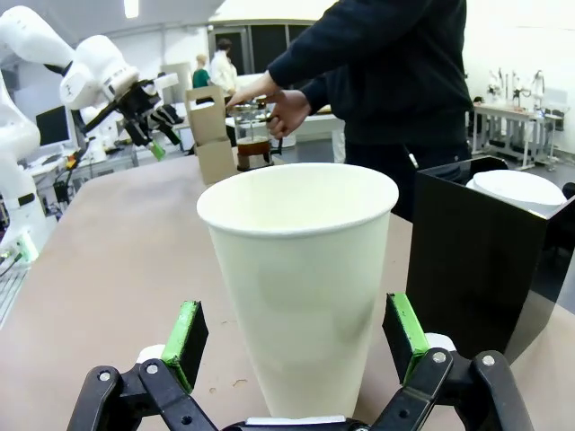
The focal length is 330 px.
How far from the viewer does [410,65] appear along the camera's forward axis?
1.756 ft

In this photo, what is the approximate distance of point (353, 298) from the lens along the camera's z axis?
0.423 feet

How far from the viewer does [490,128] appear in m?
4.730

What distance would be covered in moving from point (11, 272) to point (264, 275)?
3.219 ft

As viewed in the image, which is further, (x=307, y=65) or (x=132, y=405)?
(x=307, y=65)

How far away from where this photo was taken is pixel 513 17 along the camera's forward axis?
14.060 ft

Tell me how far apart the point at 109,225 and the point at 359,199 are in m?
0.556

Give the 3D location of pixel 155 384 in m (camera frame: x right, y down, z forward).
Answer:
(-0.043, 0.053, 0.092)

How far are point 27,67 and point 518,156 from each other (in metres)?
8.631

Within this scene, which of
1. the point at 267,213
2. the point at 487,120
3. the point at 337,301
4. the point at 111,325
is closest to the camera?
the point at 337,301

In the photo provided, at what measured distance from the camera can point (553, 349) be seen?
207 millimetres

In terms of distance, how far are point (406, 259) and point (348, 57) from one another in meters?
0.368

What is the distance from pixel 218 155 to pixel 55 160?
2.324 metres

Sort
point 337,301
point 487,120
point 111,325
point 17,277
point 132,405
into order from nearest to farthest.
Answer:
point 132,405, point 337,301, point 111,325, point 17,277, point 487,120

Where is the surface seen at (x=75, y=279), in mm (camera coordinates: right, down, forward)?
(-303, 81, 396)

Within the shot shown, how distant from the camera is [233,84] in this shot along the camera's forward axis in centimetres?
434.5

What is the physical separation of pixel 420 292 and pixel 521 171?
456.8 cm

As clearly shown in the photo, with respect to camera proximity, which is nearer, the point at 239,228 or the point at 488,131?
the point at 239,228

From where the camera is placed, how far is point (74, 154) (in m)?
2.397

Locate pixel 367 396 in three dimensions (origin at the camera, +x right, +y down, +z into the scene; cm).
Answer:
(5.9, 12.8, 21.3)

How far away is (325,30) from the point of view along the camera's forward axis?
50.7cm

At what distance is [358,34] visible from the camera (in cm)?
48.5

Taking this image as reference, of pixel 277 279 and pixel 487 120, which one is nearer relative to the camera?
pixel 277 279
